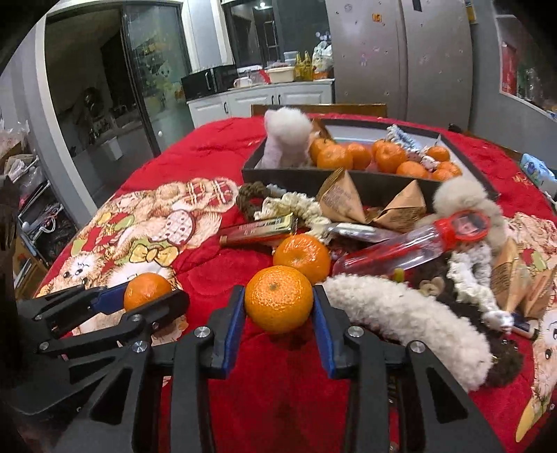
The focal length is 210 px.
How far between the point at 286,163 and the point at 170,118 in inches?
78.87

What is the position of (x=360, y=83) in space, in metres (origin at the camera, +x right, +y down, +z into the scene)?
(0.468, -0.864, 0.916)

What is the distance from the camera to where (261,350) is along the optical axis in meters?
0.122

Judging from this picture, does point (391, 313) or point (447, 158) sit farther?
point (447, 158)

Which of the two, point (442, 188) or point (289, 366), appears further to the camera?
point (442, 188)

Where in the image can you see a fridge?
[400,59]

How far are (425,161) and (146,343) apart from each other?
0.349m

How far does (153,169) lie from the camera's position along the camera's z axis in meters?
0.377

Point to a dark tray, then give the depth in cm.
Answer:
[299, 175], 20.6 cm

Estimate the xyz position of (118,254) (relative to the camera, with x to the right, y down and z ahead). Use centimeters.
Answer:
(-19.2, 2.3, 20.6)

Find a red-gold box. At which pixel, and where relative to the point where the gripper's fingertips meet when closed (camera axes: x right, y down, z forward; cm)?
(259, 230), offset (-1.6, -4.1, 4.5)

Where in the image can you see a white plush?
[287,141]

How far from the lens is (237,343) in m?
0.081

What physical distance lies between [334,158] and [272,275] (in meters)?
0.166

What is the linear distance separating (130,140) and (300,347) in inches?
104.98

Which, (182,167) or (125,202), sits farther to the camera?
(182,167)

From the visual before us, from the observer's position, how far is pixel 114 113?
2.182 metres

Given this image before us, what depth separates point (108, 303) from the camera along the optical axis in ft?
0.373

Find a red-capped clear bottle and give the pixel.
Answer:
[411,249]

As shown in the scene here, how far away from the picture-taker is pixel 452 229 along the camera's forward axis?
0.364 feet

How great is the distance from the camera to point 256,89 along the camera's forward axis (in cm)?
144.9

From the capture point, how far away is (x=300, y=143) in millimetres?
251

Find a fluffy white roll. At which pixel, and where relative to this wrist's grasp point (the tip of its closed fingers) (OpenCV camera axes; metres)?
[411,314], offset (0.063, 0.001, -0.045)
